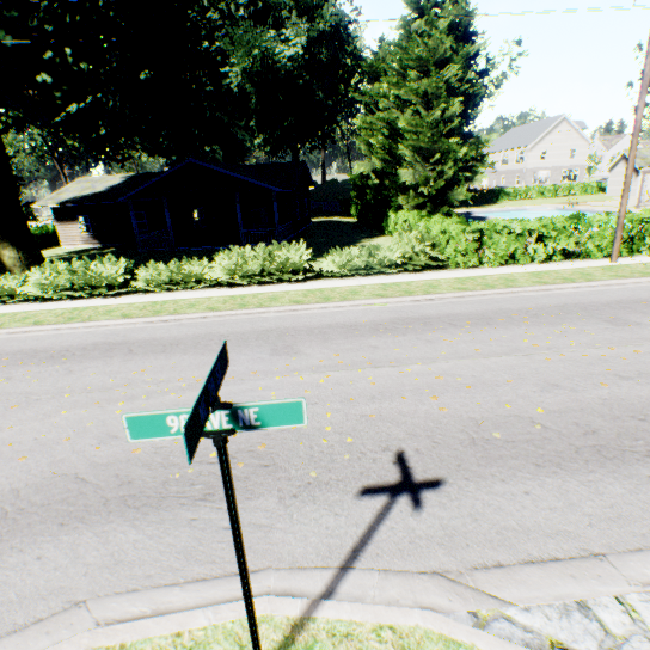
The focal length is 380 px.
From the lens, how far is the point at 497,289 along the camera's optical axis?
475 inches

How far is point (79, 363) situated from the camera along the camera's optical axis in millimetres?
8831

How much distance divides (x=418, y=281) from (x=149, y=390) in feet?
31.7

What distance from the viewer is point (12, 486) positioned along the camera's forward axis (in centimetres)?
507

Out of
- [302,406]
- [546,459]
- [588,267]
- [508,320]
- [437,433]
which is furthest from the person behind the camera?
[588,267]

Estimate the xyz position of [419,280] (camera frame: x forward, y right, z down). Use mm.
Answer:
(13854, 3453, -1643)

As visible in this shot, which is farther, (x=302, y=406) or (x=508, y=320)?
(x=508, y=320)

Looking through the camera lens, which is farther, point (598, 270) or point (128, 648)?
point (598, 270)

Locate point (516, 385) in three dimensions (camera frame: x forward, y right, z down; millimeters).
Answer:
(6703, 3344, 1043)

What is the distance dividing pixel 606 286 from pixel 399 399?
9791 millimetres

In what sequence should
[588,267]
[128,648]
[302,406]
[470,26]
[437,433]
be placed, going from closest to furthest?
[302,406] → [128,648] → [437,433] → [588,267] → [470,26]

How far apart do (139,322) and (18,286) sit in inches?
272

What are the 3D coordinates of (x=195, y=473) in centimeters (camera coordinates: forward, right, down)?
(512, -172, 197)

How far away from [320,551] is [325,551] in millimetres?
49

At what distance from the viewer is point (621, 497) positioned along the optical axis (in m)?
4.30

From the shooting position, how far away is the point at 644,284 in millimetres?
11945

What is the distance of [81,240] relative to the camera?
32202 millimetres

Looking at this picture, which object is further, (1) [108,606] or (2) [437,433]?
(2) [437,433]

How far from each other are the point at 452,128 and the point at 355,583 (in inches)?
1013

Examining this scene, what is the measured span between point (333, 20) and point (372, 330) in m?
36.0

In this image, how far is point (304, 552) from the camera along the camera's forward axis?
3.93 meters

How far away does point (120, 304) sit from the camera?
13.3m

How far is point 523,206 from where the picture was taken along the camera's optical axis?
44745 mm
